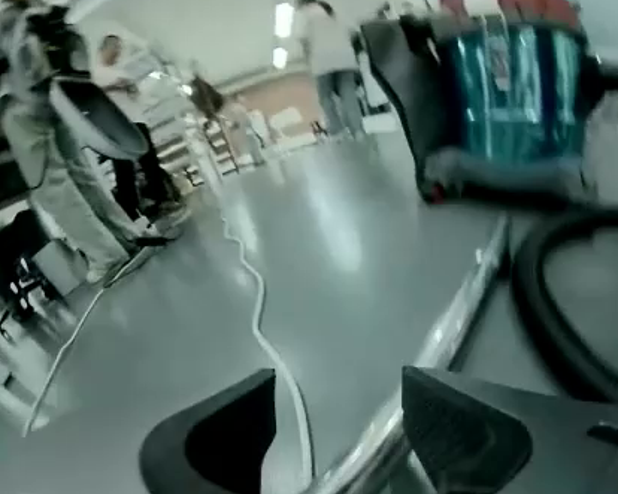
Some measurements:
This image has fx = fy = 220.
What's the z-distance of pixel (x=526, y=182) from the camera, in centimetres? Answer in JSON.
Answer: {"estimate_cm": 28.1}
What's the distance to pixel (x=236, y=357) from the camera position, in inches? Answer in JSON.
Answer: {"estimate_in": 11.1}
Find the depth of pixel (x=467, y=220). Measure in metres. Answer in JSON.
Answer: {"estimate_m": 0.352}
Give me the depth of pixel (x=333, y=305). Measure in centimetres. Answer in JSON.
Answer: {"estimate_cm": 30.3}
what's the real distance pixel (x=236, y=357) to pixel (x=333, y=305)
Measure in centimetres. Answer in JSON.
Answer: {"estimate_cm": 15.0}
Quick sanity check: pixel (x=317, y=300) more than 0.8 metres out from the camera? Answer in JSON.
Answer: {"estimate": false}
